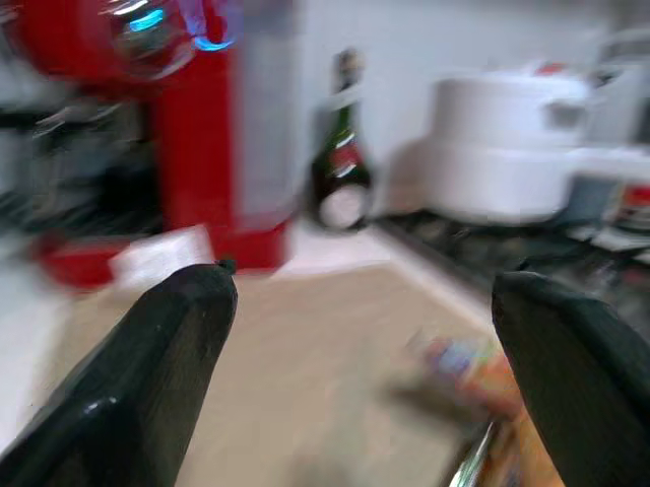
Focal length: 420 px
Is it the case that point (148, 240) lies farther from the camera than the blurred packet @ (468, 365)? Yep.
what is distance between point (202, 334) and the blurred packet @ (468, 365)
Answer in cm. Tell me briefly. The actual distance between point (202, 334) and the blurred packet @ (468, 365) is close to 18 centimetres.
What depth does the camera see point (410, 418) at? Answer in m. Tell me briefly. Seen from the camera, point (410, 418) lies at a depth of 0.24 metres.
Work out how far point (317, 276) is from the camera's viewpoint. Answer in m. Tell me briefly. In this image, the depth of point (317, 276) is roughly 0.42 metres.
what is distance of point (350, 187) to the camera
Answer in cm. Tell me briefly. Seen from the camera, point (350, 187) lies at a depth of 53 centimetres.
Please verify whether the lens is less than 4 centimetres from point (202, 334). Nope.
